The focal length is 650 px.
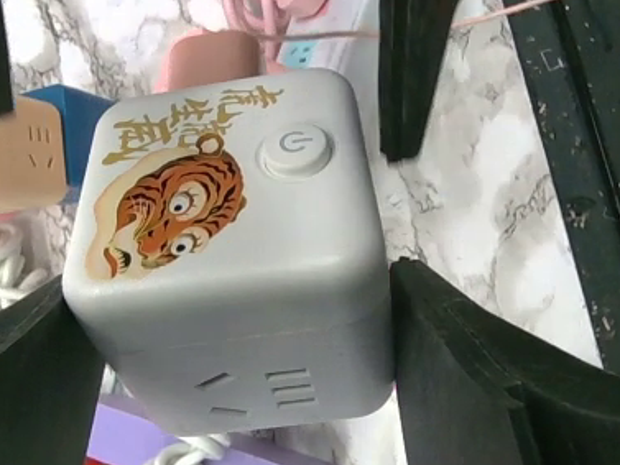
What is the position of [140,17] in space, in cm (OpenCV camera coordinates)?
(-11.9, -15.1, 43.9)

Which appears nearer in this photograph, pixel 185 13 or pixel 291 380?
pixel 291 380

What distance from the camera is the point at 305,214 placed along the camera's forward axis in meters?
0.110

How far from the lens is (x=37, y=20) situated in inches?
18.36

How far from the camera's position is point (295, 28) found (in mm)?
362

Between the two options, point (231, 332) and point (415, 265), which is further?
point (415, 265)

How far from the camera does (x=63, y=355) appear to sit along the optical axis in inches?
4.36

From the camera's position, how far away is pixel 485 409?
82mm

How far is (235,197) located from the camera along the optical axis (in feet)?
0.372

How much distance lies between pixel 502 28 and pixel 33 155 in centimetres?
26.7

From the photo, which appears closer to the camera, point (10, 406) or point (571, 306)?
point (10, 406)

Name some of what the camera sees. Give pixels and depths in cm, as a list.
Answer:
- socket (231,235): 10.8 cm

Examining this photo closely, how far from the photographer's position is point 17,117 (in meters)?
0.315

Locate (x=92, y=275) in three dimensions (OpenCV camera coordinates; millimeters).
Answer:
(-36, 7, 107)

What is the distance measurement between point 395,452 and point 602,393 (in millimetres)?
321

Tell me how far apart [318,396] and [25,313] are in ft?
0.198

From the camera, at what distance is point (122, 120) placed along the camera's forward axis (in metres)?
0.131

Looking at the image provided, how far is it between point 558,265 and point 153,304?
295 mm
